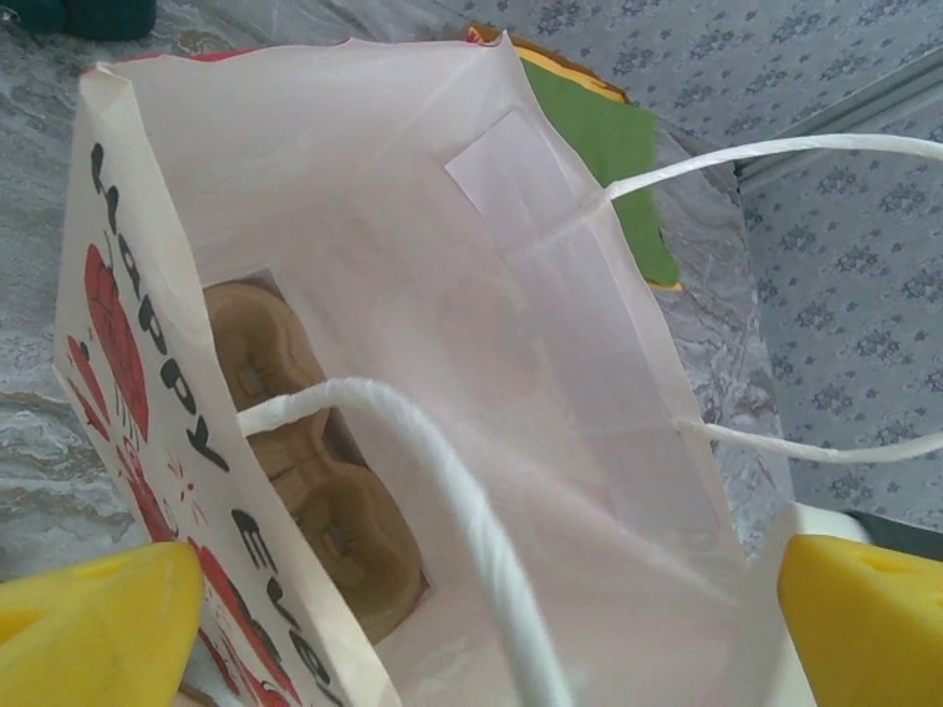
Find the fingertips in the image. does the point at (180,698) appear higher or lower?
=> lower
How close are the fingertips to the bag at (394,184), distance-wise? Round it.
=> 7 in
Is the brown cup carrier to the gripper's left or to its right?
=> left
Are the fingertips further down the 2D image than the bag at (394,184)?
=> yes
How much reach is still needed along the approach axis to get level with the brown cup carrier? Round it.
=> 8 in
